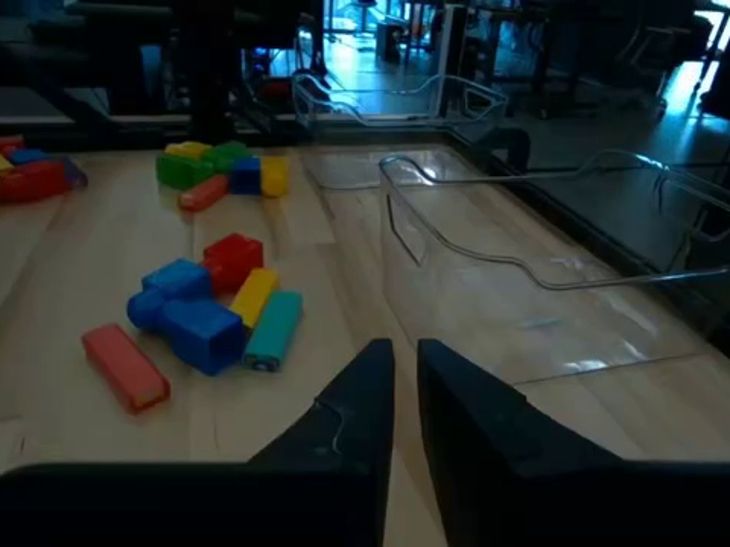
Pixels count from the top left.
With x growing to the right, is centre_x minus the yellow block located at (250,303)'s x less than zero? no
If this photo were mirrored horizontally, would the yellow block located at (250,303) appear to the left or right of the red block located at (137,382)? left
